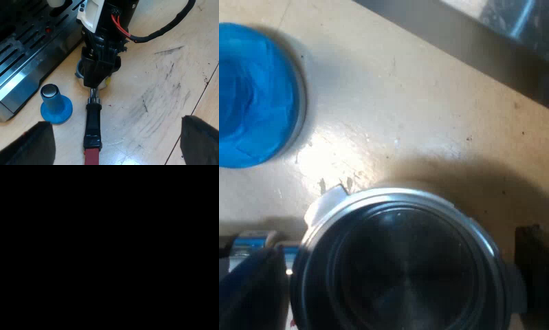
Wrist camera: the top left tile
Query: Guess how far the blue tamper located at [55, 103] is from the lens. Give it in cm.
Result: 29.8 cm.
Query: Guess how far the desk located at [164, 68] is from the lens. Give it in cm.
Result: 40.4 cm.
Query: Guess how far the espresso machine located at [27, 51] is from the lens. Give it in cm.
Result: 33.4 cm.
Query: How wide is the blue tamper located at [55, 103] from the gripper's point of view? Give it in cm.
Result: 4.8 cm.
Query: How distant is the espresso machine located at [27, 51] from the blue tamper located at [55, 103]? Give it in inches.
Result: 4.1 in.
